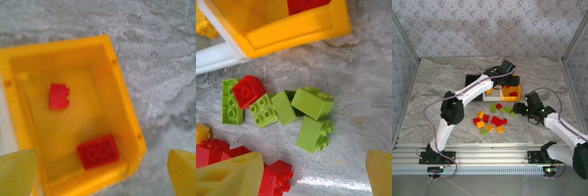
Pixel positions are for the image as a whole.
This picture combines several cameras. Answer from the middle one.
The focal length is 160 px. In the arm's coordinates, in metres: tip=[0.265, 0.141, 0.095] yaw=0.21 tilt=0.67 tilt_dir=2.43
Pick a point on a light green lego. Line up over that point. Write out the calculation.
Light green lego: at (314, 134)
Where the gripper would land: (348, 137)
Offset right in the picture: about -0.024 m
Offset up in the picture: about 0.006 m
Picture right, in the arm's axes = (cos(yaw), sin(yaw)) = (cos(0.21), sin(0.21)) = (0.978, 0.208)
Picture up, in the arm's axes = (-sin(yaw), cos(yaw)) = (-0.208, 0.978)
Move = offset right * picture right + offset up * picture up = -0.024 * (0.978, 0.208) + 0.006 * (-0.208, 0.978) = (-0.025, 0.001) m
Goal = tip + move = (0.265, 0.141) + (-0.025, 0.001) = (0.240, 0.142) m
Distance to move = sqrt((-0.025)^2 + 0.001^2) = 0.025 m
Lined up before the move (within 0.02 m)? 0.025 >= 0.02, so no
